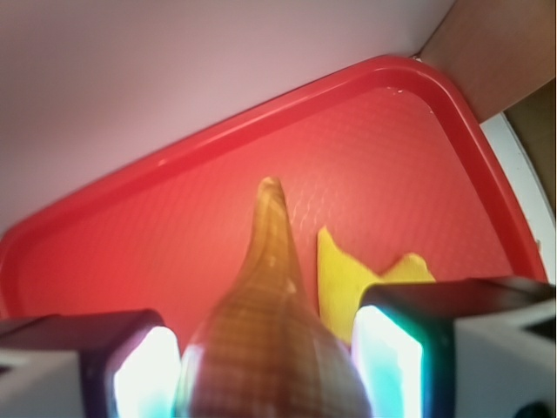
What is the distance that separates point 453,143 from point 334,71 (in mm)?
111

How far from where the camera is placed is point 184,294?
227mm

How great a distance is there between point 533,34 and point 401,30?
88mm

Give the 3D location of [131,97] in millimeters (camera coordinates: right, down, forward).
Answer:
(-81, -70, 170)

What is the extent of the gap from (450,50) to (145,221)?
10.75 inches

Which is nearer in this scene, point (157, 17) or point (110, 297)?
point (157, 17)

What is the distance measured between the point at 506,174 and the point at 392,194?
8.7cm

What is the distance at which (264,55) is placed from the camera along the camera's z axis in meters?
0.18

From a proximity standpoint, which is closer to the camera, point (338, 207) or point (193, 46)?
point (193, 46)

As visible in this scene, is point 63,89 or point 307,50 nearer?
point 63,89

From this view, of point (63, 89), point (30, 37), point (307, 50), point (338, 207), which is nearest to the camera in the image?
point (30, 37)

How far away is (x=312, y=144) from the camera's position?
231 mm

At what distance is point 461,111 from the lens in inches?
8.30

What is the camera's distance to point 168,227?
232 millimetres

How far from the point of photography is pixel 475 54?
0.18 meters

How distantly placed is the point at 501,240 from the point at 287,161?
0.597 ft

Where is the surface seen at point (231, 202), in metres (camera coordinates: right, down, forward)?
(-0.027, -0.009, 0.231)

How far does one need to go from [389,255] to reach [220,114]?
0.17m

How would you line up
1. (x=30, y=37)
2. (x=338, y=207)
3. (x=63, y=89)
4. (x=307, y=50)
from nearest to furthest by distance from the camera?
(x=30, y=37)
(x=63, y=89)
(x=307, y=50)
(x=338, y=207)

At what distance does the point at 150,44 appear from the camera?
14.2cm

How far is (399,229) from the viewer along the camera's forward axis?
0.22m

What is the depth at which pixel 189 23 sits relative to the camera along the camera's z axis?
13.9cm

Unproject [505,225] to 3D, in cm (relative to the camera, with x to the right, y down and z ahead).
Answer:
(18.6, 0.9, 20.8)
